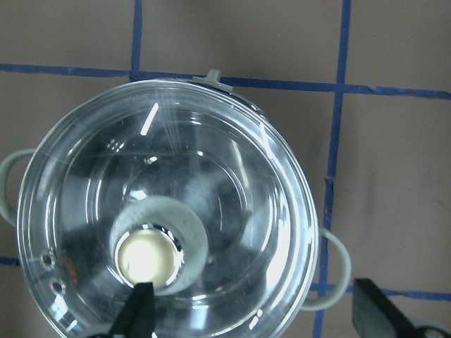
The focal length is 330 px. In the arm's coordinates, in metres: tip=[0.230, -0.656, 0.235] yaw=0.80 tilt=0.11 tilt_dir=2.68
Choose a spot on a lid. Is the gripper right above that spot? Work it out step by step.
Lid: pixel (165, 182)
Spot straight below the gripper: (245, 221)
Error right in the picture ~ -0.086 m
Error up in the picture ~ 0.045 m
Picture right, in the arm's axes = (cos(yaw), sin(yaw)) = (cos(0.80), sin(0.80)) = (0.697, 0.717)
Picture up, in the arm's axes = (-sin(yaw), cos(yaw)) = (-0.717, 0.697)
Move = error right * picture right + error up * picture up = -0.086 * (0.697, 0.717) + 0.045 * (-0.717, 0.697) = (-0.092, -0.030) m
New position = tip + move = (0.230, -0.656) + (-0.092, -0.030) = (0.138, -0.686) m
Distance to move = sqrt((-0.092)**2 + (-0.030)**2) = 0.097 m
Lined up (within 0.02 m)? 0.097 >= 0.02, so no
